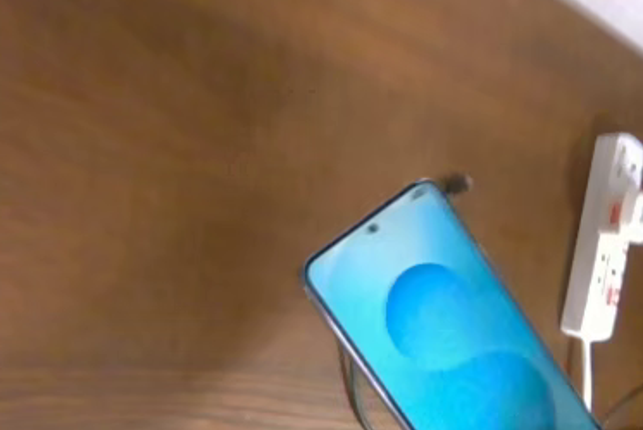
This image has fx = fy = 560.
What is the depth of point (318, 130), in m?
0.40
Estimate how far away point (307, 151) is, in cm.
39.7
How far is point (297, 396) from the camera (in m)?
0.41
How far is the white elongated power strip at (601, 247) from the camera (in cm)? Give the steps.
Actual size ~ 20.6 cm
Edges: (584, 338), (624, 133)
Size in pixels = sqrt((624 - 584)**2 + (338 - 133)**2) = 209 px
Distance = focal length * actual size / size in pixels = 560 * 20.6 / 209 = 55.2 cm
